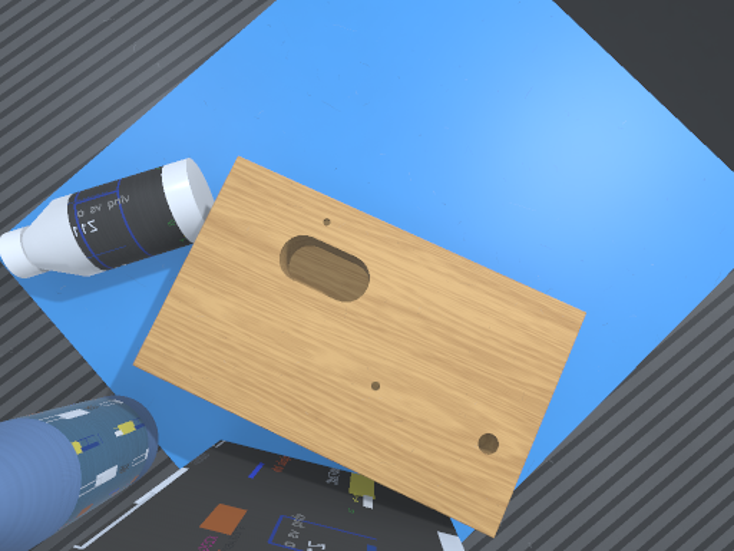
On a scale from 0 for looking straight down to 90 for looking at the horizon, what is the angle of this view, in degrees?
6

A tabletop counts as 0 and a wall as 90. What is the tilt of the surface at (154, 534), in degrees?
90

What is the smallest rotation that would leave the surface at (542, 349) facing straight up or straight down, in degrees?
0

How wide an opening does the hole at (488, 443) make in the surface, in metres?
0.011

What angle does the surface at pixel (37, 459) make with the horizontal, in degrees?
61

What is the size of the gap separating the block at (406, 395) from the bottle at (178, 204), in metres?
0.007

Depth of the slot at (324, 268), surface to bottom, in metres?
0.034

